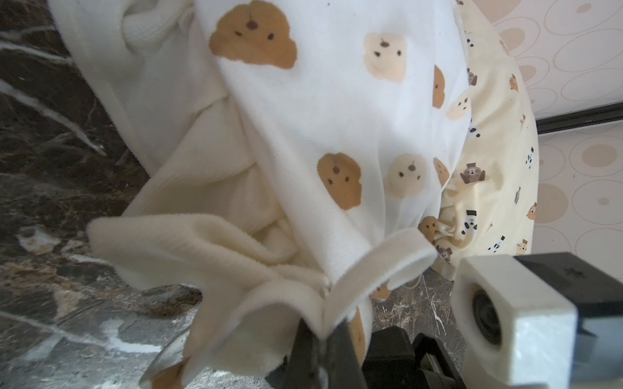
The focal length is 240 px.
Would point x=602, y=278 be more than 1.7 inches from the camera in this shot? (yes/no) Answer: Yes
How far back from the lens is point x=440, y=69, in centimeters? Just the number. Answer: 21.0
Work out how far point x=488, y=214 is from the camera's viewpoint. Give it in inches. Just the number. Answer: 12.3
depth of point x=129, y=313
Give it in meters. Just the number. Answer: 0.167
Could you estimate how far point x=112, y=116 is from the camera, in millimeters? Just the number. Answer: 153
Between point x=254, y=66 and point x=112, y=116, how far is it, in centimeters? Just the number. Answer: 10.0
